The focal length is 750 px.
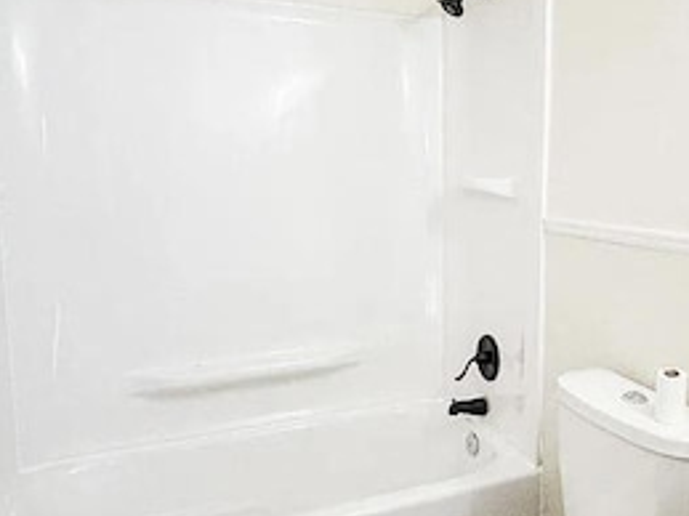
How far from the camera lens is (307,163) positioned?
8.66 ft

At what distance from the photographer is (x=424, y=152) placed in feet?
9.04

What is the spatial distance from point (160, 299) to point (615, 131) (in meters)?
1.52

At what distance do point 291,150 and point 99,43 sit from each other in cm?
63

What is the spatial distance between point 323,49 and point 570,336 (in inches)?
51.3

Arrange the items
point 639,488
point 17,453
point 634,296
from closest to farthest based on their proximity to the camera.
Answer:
point 639,488 < point 634,296 < point 17,453

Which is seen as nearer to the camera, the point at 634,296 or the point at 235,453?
the point at 634,296

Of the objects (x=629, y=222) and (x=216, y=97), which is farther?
(x=216, y=97)

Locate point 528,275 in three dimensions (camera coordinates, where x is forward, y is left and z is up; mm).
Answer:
(2190, -559, -53)

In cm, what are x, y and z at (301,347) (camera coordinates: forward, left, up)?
(269, 13, -32)

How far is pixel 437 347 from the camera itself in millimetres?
2820

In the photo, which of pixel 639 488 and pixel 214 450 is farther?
pixel 214 450

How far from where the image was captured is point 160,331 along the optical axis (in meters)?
2.55

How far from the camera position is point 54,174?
7.93ft

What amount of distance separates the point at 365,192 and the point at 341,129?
0.23m

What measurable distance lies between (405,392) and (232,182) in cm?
98

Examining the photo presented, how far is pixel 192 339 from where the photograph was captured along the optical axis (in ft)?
8.46

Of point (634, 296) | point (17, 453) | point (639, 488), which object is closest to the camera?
point (639, 488)

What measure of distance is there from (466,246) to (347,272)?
1.43 ft

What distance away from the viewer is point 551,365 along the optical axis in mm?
2092

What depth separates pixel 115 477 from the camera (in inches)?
97.4

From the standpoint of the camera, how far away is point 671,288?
1599mm

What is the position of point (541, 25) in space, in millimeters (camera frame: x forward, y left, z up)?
(2063, -560, 651)
